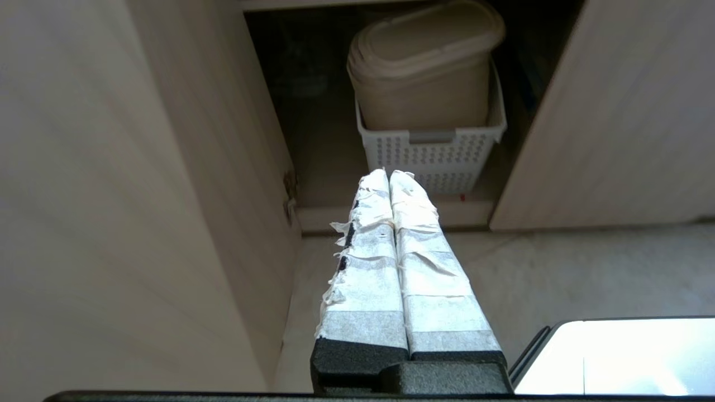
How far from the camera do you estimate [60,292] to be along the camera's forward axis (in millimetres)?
232

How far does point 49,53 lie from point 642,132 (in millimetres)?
680

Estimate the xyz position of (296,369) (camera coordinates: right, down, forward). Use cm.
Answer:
(-11.2, 30.9, 68.1)

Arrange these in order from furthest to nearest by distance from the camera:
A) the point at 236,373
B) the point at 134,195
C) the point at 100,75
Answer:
the point at 236,373
the point at 134,195
the point at 100,75

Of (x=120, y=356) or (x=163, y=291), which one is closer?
(x=120, y=356)

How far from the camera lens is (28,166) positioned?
8.27 inches

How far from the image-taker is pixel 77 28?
237 mm

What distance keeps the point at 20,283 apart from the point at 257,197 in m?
0.341

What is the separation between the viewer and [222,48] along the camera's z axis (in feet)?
1.399

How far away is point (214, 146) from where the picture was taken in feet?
1.345

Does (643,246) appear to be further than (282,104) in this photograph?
No

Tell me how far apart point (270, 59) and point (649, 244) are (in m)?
1.028

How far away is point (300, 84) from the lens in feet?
3.321

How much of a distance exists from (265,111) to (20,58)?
0.371m

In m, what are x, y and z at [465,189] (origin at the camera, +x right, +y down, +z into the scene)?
(0.231, -0.036, 0.764)

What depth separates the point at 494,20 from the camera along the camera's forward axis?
54.6 cm

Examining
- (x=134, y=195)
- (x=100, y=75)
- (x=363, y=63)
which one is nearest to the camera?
(x=100, y=75)

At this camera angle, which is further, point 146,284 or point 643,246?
point 643,246

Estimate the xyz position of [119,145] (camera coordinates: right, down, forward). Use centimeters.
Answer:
(-18.2, -4.7, 27.6)

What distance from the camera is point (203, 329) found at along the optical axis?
0.397m

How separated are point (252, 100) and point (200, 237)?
22.4 cm

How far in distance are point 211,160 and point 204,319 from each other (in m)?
0.178

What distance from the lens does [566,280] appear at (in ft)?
2.402
